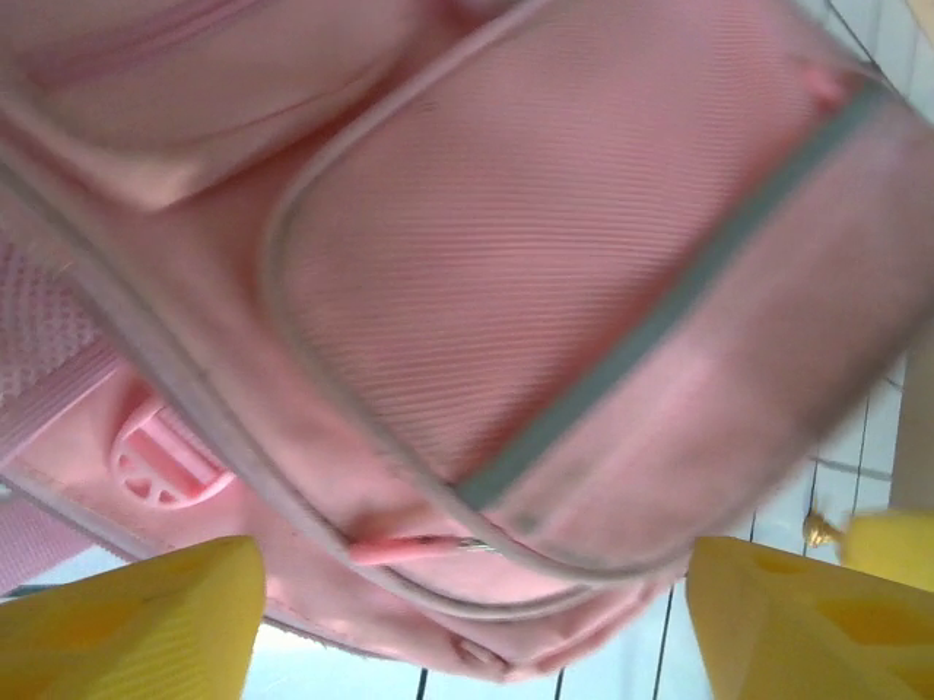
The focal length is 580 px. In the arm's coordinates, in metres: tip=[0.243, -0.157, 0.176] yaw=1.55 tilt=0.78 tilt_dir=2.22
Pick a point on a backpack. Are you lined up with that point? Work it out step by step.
Backpack: pixel (464, 302)
Where the gripper would land, going straight down: (299, 480)
Offset right in the image ≈ 0.035 m
Offset up in the image ≈ 0.047 m
Image right, in the arm's axes = (cos(yaw), sin(yaw)) = (cos(1.55), sin(1.55)) = (0.021, 1.000)
Image up, in the arm's axes = (-sin(yaw), cos(yaw)) = (-1.000, 0.021)
Move = offset right × image right + offset up × image up = 0.035 × (0.021, 1.000) + 0.047 × (-1.000, 0.021) = (-0.046, 0.036) m
New position = tip + move = (0.243, -0.157) + (-0.046, 0.036) = (0.197, -0.121) m
Distance to move = √((-0.046)² + 0.036²) = 0.058 m
Lined up (within 0.02 m)? 0.058 ≥ 0.02, so no
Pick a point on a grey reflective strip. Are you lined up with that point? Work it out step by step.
Grey reflective strip: pixel (488, 484)
Where the gripper would land, going straight down: (299, 480)
Offset right in the image ≈ 0.037 m
Offset up in the image ≈ 0.000 m
Image right, in the arm's axes = (cos(yaw), sin(yaw)) = (cos(1.55), sin(1.55)) = (0.021, 1.000)
Image up, in the arm's axes = (-sin(yaw), cos(yaw)) = (-1.000, 0.021)
Move = offset right × image right + offset up × image up = 0.037 × (0.021, 1.000) + 0.000 × (-1.000, 0.021) = (0.001, 0.037) m
New position = tip + move = (0.243, -0.157) + (0.001, 0.037) = (0.244, -0.120) m
Distance to move = √(0.001² + 0.037²) = 0.037 m
Lined up (within 0.02 m)? 0.037 ≥ 0.02, so no
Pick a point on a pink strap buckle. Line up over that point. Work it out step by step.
Pink strap buckle: pixel (161, 463)
Where the gripper would land, going straight down: (299, 480)
Offset right in the image ≈ -0.027 m
Offset up in the image ≈ 0.001 m
Image right, in the arm's axes = (cos(yaw), sin(yaw)) = (cos(1.55), sin(1.55)) = (0.021, 1.000)
Image up, in the arm's axes = (-sin(yaw), cos(yaw)) = (-1.000, 0.021)
Move = offset right × image right + offset up × image up = -0.027 × (0.021, 1.000) + 0.001 × (-1.000, 0.021) = (-0.002, -0.027) m
New position = tip + move = (0.243, -0.157) + (-0.002, -0.027) = (0.241, -0.184) m
Distance to move = √((-0.002)² + (-0.027)²) = 0.027 m
Lined up to begin with (within 0.02 m)? 0.027 ≥ 0.02, so no
